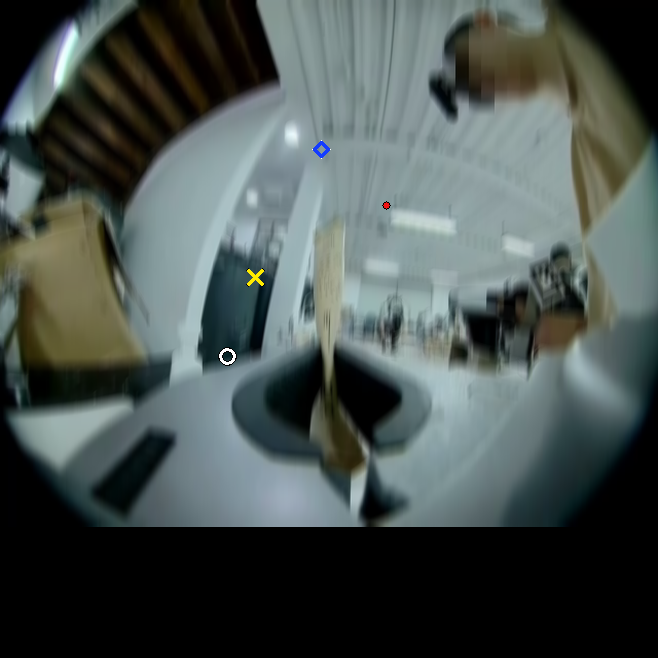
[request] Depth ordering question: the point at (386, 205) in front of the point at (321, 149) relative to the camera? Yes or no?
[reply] no
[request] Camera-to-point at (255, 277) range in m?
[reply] 1.20 metres
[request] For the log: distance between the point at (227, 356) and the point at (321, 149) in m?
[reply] 2.13 metres
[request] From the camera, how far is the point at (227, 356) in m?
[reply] 0.84 metres
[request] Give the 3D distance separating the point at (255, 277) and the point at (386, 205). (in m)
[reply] 2.54 metres
